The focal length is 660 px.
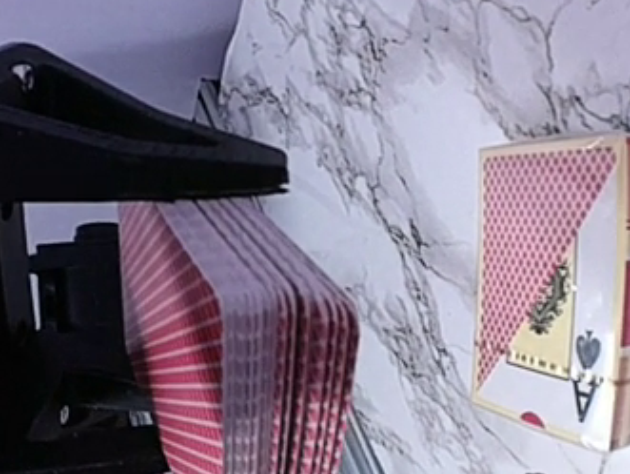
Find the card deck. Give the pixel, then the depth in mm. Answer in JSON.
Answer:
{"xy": [240, 391], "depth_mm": 93}

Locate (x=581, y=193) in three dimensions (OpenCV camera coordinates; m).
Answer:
(0.078, -0.012, 0.182)

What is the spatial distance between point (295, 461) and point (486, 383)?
136 millimetres

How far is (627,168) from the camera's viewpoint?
16.7cm

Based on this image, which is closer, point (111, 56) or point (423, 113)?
point (423, 113)

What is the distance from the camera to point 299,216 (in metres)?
0.398

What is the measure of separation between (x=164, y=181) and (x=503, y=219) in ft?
0.435

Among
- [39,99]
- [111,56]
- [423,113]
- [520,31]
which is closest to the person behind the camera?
[39,99]

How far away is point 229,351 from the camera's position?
0.294ft

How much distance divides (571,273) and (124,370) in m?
0.128

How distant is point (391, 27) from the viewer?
30.4cm

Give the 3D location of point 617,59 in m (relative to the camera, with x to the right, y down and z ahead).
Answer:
(0.097, -0.054, 0.188)

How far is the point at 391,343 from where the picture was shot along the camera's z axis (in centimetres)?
31.1

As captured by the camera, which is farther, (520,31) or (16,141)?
(520,31)

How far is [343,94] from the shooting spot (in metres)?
0.347

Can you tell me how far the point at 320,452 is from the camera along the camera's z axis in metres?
0.101

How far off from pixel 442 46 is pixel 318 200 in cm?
13.3

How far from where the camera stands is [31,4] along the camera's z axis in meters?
0.465
